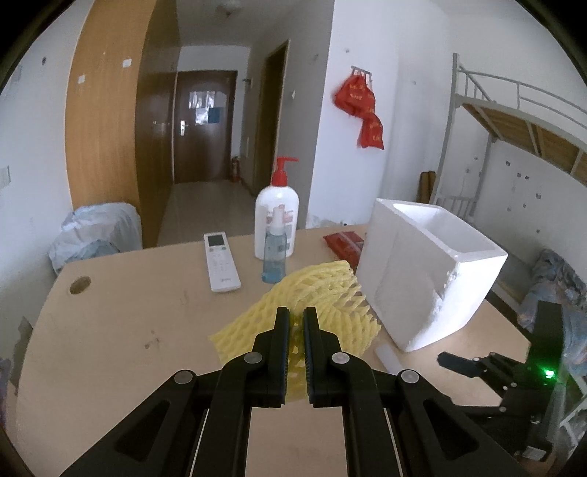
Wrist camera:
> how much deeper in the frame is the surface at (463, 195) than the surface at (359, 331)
approximately 169 centimetres
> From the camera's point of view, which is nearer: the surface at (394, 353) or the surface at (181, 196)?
the surface at (394, 353)
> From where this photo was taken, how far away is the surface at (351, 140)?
approximately 155 centimetres
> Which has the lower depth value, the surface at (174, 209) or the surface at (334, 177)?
the surface at (334, 177)
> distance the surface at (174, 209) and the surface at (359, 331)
approximately 282 centimetres
